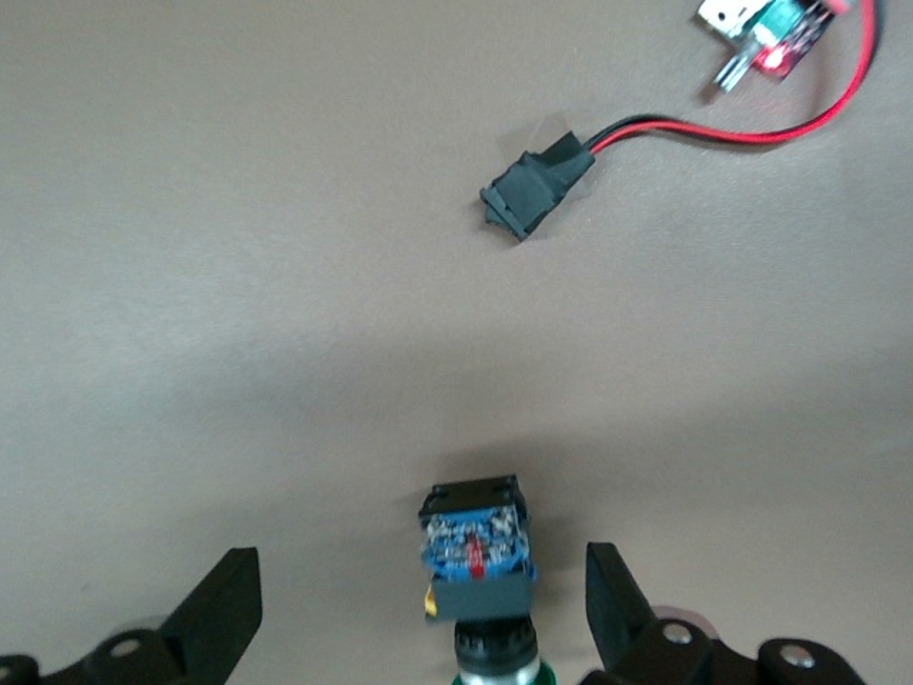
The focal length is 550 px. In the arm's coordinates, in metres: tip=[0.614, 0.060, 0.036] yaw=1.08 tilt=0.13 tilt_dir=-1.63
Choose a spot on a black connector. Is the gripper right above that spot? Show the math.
Black connector: at (537, 193)
Where the gripper would land: (436, 528)
Offset right in the image ≈ 0.033 m
Offset up in the image ≈ 0.107 m
Image right, in the arm's axes = (cos(yaw), sin(yaw)) = (cos(1.08), sin(1.08)) = (0.471, 0.882)
Image up, in the arm's axes = (-sin(yaw), cos(yaw)) = (-0.882, 0.471)
Move = offset right * image right + offset up * image up = 0.033 * (0.471, 0.882) + 0.107 * (-0.882, 0.471) = (-0.079, 0.080) m
Goal = tip + move = (0.614, 0.060) + (-0.079, 0.080) = (0.535, 0.140) m
Length of the move = sqrt((-0.079)^2 + 0.080^2) = 0.112 m
Lined up (within 0.02 m)? 0.112 >= 0.02, so no
